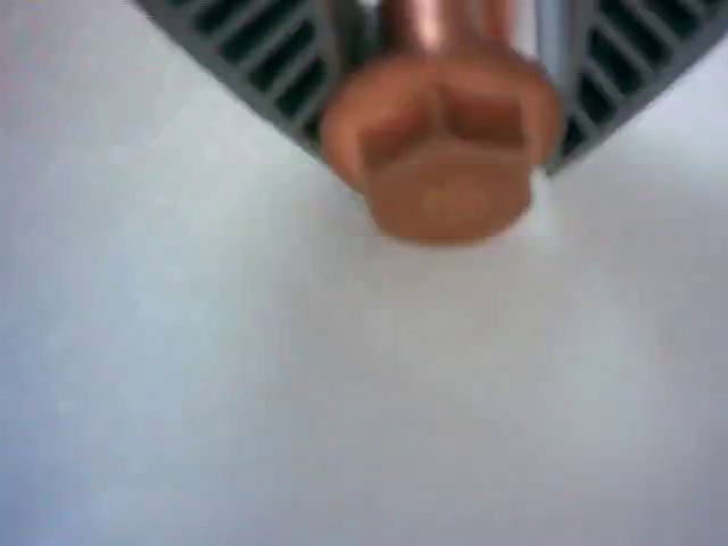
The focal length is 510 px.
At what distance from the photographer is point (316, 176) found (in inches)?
4.74

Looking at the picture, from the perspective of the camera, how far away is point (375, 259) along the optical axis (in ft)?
0.429

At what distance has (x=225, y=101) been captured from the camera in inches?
4.44

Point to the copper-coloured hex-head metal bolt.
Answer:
[437,171]
